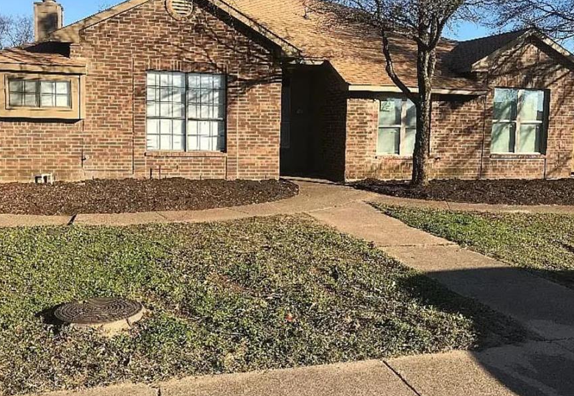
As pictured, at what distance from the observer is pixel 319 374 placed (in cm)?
416

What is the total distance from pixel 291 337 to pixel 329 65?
1168 cm

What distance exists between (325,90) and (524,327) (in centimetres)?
1176

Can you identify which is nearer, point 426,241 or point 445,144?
point 426,241

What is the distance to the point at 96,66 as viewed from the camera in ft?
43.1

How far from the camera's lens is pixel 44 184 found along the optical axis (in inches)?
496

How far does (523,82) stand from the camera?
1685 centimetres

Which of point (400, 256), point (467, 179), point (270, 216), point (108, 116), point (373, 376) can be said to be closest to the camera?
point (373, 376)

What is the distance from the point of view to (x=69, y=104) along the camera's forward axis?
12846 mm

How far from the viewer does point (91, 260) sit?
686cm

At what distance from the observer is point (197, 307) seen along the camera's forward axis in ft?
17.7

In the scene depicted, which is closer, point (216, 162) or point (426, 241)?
point (426, 241)

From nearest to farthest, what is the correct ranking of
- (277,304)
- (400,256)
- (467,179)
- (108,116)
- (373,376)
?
(373,376) < (277,304) < (400,256) < (108,116) < (467,179)

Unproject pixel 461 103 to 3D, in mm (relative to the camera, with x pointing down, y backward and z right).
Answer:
(-2519, -16218, 4644)

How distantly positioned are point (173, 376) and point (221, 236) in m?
4.44

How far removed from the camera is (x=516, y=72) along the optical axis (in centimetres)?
1676

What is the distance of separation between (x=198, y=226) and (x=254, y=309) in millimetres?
4006

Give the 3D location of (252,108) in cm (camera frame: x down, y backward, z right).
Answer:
(-207, -1417, -81)

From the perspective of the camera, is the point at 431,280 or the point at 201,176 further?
the point at 201,176

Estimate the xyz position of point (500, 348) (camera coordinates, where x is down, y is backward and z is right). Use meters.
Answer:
(1.16, -4.71, 1.65)

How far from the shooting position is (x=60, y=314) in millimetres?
4951

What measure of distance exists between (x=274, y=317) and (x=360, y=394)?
4.80 ft

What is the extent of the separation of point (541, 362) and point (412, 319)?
112 cm
